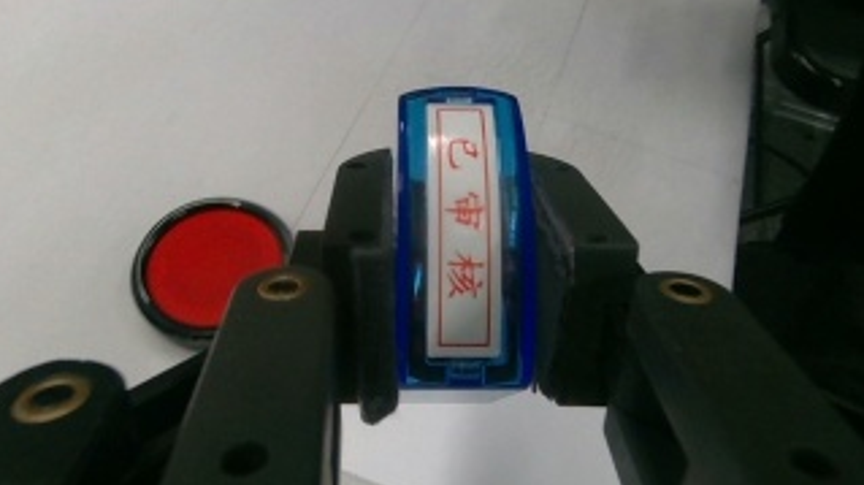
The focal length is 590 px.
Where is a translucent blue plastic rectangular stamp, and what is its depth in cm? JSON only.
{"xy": [464, 223], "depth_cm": 10.0}
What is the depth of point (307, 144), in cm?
29.8
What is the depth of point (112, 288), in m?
0.25
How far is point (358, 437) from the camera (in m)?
0.23
